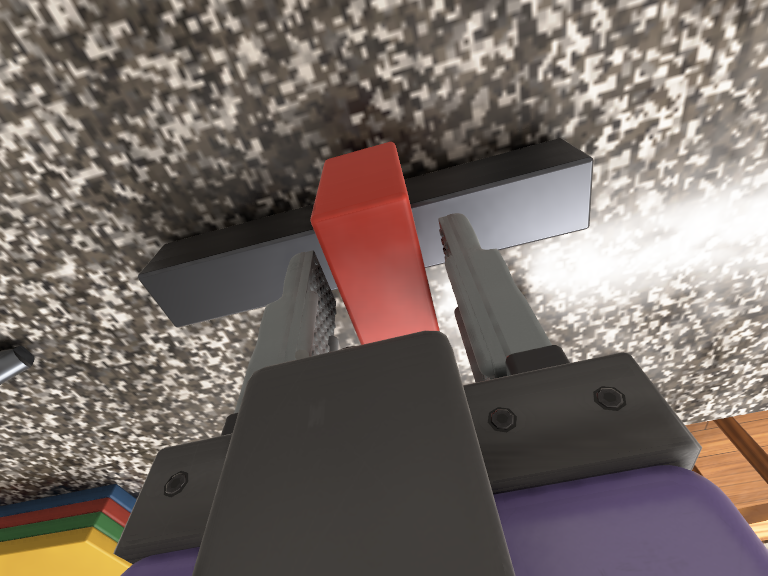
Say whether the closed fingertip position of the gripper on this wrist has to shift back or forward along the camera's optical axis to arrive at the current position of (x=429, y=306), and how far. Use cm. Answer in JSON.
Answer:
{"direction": "back", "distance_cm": 2.4}

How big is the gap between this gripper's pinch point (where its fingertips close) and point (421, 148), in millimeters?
71

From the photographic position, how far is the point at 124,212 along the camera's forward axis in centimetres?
20.5

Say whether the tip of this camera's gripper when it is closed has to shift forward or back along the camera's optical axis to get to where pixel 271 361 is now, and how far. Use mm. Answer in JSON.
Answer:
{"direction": "back", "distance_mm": 52}

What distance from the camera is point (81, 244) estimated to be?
21.5 cm

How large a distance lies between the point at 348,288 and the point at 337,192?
3.1 centimetres

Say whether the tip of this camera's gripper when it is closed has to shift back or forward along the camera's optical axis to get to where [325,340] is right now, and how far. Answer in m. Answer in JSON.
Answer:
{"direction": "back", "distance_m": 0.022}

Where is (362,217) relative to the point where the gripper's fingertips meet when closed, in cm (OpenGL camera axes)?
(-0.6, 1.0, 4.4)

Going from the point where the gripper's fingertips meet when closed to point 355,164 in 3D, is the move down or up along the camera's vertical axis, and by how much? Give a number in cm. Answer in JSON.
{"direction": "up", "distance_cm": 3.5}

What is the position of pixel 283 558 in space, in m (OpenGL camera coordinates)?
(-0.010, -0.026, -0.037)

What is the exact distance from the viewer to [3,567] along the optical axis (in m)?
0.338

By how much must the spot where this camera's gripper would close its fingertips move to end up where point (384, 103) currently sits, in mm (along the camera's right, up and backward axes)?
(0, 76, -22)

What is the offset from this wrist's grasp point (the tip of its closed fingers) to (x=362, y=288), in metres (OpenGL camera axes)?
(-0.007, -0.011, 0.030)

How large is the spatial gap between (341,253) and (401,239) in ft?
0.063

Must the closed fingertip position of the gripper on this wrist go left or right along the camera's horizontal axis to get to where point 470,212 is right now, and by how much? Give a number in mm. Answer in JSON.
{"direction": "right", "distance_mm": 40}

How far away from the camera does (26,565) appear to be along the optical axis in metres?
0.338

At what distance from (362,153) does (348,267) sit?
0.177 ft

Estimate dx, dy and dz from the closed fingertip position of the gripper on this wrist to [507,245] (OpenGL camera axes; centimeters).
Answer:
(6.0, 1.0, -3.1)

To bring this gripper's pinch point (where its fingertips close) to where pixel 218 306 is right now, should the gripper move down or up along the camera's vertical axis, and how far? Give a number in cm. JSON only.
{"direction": "down", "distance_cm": 2.0}

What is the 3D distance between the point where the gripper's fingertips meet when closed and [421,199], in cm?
3.9
